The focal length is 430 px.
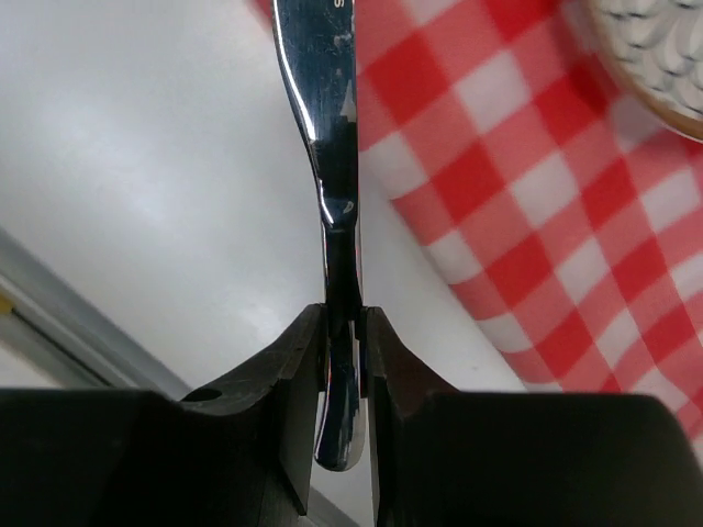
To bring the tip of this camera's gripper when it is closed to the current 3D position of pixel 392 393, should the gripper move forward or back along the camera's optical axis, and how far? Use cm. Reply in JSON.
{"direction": "back", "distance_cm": 7.4}

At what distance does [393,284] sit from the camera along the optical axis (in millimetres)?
242

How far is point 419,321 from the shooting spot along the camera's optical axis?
253mm

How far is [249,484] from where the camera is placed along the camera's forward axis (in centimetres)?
5.9

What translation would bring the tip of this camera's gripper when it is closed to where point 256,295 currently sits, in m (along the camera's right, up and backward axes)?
(-0.051, 0.000, -0.087)

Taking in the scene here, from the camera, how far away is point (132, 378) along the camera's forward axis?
245 millimetres

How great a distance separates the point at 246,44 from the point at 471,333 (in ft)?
0.64

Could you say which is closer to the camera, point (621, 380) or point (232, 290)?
point (232, 290)

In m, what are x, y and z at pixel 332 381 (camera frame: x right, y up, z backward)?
(-0.010, -0.040, -0.143)

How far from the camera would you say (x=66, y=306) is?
22.6 centimetres

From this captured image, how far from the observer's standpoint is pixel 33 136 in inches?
7.70

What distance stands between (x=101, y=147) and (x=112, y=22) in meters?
0.05

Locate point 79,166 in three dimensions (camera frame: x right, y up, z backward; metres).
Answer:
(-0.134, 0.045, -0.202)

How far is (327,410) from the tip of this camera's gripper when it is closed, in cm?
3.2

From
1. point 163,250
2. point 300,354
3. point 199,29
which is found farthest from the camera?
point 163,250

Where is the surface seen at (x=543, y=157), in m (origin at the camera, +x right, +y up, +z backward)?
(0.091, 0.052, -0.215)

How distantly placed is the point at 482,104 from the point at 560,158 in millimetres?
52

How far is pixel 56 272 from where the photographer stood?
0.717 ft

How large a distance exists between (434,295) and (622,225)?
111 millimetres

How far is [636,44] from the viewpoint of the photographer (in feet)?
0.65

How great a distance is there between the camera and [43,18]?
0.18 m

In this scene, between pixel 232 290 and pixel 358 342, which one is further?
pixel 232 290

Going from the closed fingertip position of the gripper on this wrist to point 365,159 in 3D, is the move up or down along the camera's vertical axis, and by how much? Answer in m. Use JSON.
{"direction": "up", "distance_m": 0.067}

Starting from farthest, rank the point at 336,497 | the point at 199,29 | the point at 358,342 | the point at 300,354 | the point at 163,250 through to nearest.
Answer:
the point at 336,497 > the point at 163,250 > the point at 199,29 > the point at 358,342 > the point at 300,354

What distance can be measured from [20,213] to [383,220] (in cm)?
17.9

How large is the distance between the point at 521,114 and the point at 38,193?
0.23 metres
